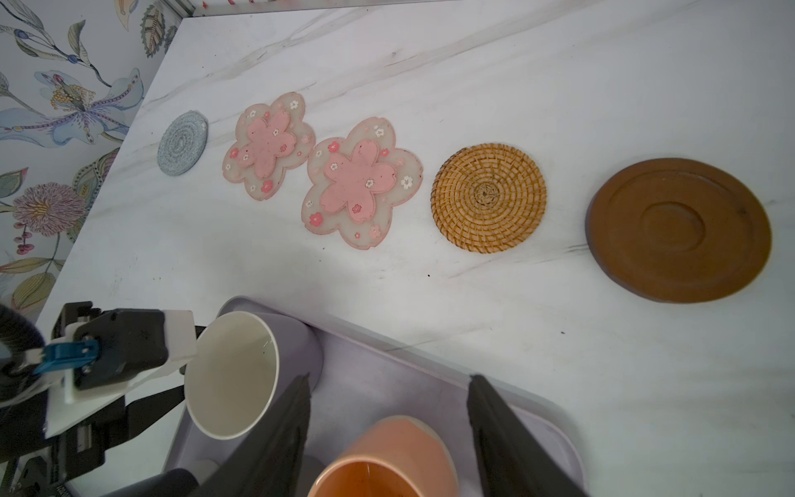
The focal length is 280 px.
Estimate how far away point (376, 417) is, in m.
0.260
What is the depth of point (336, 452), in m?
0.265
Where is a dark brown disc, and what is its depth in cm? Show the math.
Pixel: (677, 226)
Opposite edges: (678, 158), (678, 302)
Size in pixels = 302 - 158 = 144 px
True size: about 10.7 cm
Depth = focal length * true size / size in pixels = 280 * 10.7 / 144 = 20.8 cm
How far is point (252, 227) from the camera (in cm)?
36.9
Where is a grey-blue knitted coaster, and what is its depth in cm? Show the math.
Pixel: (183, 140)
Opposite edges: (164, 172), (201, 114)
Size in pixels = sqrt((201 - 164)^2 + (172 - 114)^2) = 69 px
True size: about 10.6 cm
Depth = focal length * true size / size in pixels = 280 * 10.6 / 69 = 43.0 cm
